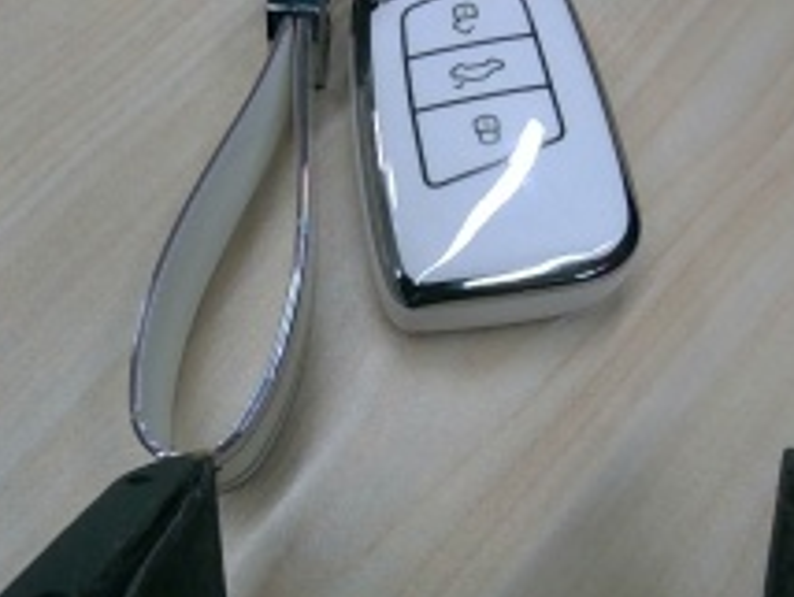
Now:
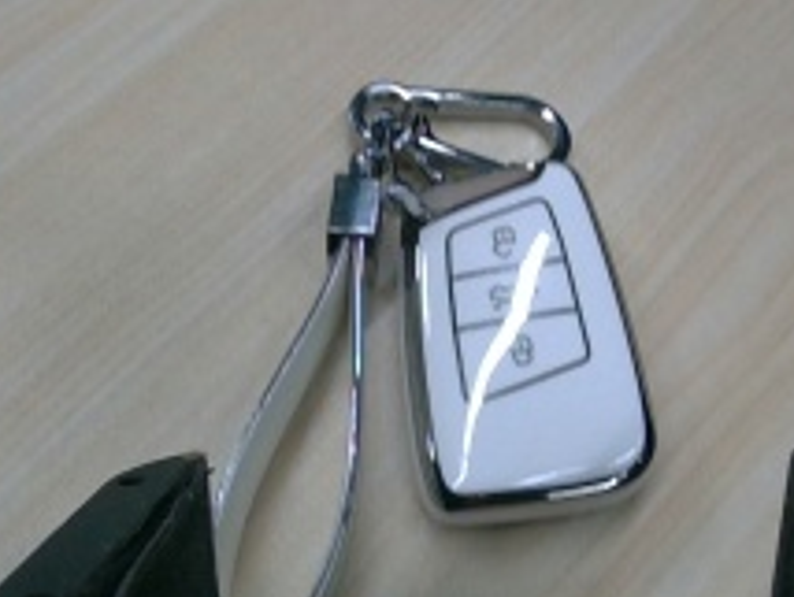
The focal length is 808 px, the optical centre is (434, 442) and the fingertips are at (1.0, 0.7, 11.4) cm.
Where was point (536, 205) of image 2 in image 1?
out of view
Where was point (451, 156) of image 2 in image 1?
out of view
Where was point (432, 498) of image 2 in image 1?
[393, 296]
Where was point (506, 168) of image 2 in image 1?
out of view
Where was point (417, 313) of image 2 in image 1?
[370, 99]
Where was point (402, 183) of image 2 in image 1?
out of view
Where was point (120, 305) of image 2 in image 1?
[41, 114]
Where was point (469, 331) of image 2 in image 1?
[428, 112]
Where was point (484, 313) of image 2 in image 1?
[445, 92]
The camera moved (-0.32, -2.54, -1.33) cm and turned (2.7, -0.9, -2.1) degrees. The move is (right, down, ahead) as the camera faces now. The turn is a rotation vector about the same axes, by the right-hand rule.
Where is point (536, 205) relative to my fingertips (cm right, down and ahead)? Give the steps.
In image 1: out of view, so can't triangulate
Estimated depth ≈ 14.7 cm
Right of the camera = (x − centre x) × depth / focal length = (536 − 434) × 14.7 / 808 = 1.9 cm
Down from the camera = (y − centre y) × depth / focal length = (205 − 442) × 14.7 / 808 = -4.3 cm
From the fingertips = (right, down, depth) − fingertips = (1.9, -4.3, 14.7) − (1.0, 0.7, 11.4) = (0.9, -5.0, 3.3) cm
Between the fingers? no
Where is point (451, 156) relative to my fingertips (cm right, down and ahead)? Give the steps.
In image 1: out of view, so can't triangulate
Estimated depth ≈ 16.4 cm
Right of the camera = (x − centre x) × depth / focal length = (451 − 434) × 16.4 / 808 = 0.3 cm
Down from the camera = (y − centre y) × depth / focal length = (156 − 442) × 16.4 / 808 = -5.8 cm
From the fingertips = (right, down, depth) − fingertips = (0.3, -5.8, 16.4) − (1.0, 0.7, 11.4) = (-0.7, -6.5, 5.0) cm
Between the fingers? no
